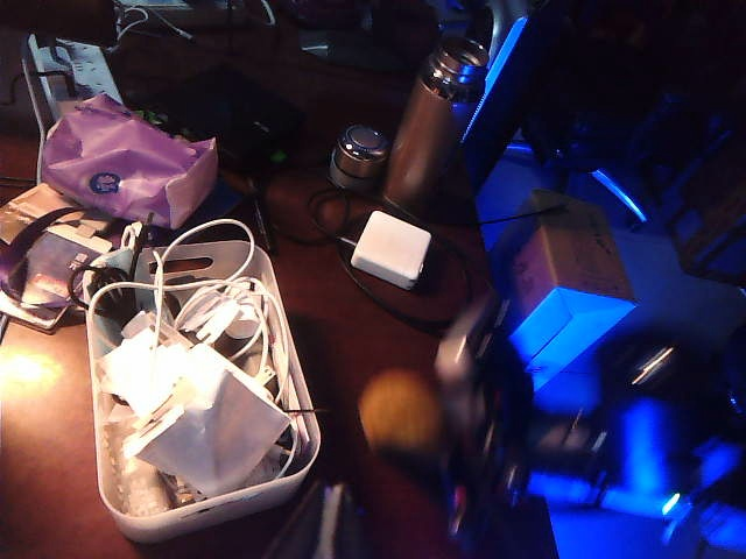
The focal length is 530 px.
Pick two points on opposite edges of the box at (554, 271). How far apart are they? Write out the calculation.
Physical size ~ 22.5 cm
Opposite edges: (528, 200), (584, 349)
Apparent size = sqrt((584 - 528)**2 + (349 - 200)**2) = 159 px
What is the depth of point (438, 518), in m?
0.479
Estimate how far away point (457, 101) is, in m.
0.558
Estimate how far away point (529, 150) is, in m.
2.169
